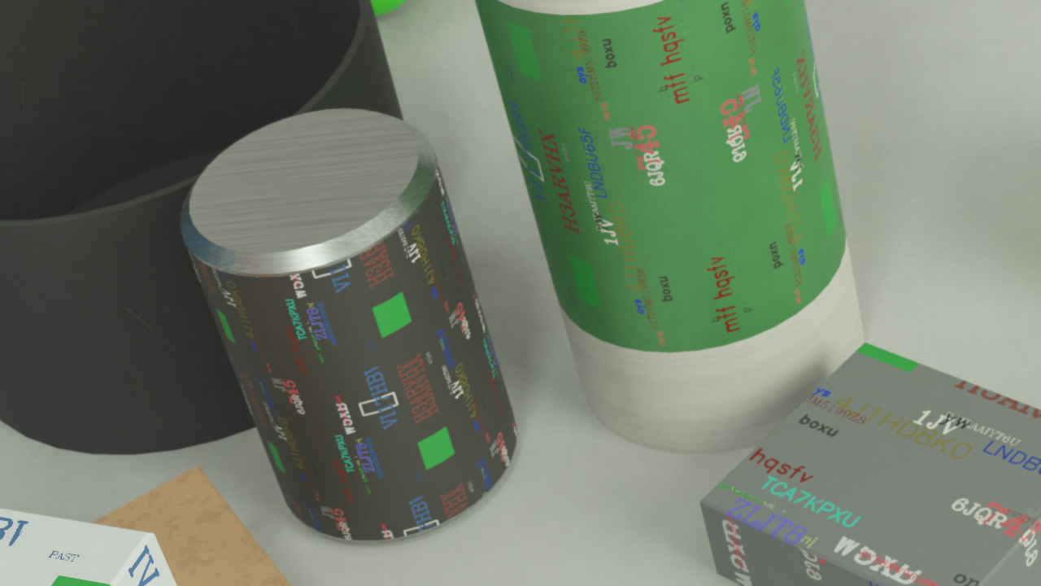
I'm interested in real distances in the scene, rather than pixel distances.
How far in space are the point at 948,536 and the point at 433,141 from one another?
31.1 centimetres

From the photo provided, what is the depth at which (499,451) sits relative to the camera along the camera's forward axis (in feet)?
2.351

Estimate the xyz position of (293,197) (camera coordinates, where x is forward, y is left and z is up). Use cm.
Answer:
(66.8, 6.3, 2.6)

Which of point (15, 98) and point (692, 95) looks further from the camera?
point (15, 98)

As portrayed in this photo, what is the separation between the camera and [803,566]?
2.098ft

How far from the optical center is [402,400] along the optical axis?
2.231 ft

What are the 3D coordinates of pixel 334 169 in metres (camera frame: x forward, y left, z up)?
(0.674, 0.052, 0.034)

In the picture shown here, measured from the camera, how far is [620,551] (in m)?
0.691

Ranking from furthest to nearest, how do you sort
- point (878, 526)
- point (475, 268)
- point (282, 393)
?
point (475, 268)
point (282, 393)
point (878, 526)

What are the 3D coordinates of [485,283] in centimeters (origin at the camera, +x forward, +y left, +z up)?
(80.3, 1.2, 0.3)

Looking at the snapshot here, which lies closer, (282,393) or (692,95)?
(692,95)

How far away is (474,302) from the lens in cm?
69.7

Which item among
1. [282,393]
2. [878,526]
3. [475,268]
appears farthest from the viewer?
[475,268]

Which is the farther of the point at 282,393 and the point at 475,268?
the point at 475,268

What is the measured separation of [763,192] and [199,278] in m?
0.158

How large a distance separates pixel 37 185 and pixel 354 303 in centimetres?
25.4

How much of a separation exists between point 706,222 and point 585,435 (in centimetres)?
9.9

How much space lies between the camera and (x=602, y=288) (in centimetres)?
68.6

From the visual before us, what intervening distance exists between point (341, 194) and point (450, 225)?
34 mm

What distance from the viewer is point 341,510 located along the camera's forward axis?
70.5 cm

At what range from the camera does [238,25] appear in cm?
86.1

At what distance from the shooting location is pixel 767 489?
2.146ft

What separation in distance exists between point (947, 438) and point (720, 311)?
73 mm
